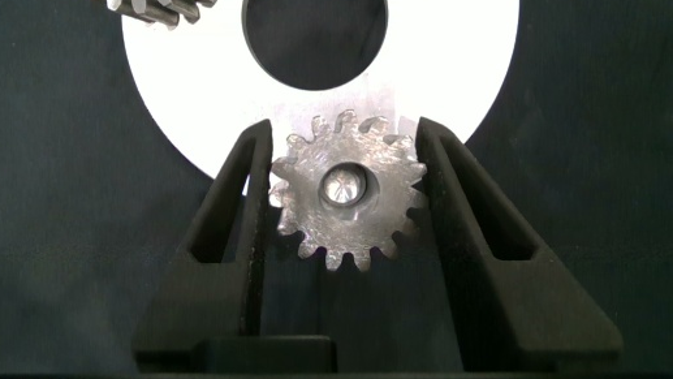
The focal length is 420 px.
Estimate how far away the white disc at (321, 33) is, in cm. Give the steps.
Physical size ≈ 13.7 cm
Endpoints: (129, 62), (518, 5)
Size in pixels = sqrt((518 - 129)^2 + (62 - 5)^2) = 393 px
Distance from the camera = focal length * physical size / size in pixels = 420 * 13.7 / 393 = 14.6 cm
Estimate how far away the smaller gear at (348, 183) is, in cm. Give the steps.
Physical size ≈ 3.6 cm
Endpoints: (348, 111), (348, 252)
Size in pixels = 252 - 111 = 141 px
Distance from the camera = focal length * physical size / size in pixels = 420 * 3.6 / 141 = 10.7 cm
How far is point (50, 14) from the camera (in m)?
0.160
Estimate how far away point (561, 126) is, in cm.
15.1
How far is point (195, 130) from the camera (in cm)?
15.6
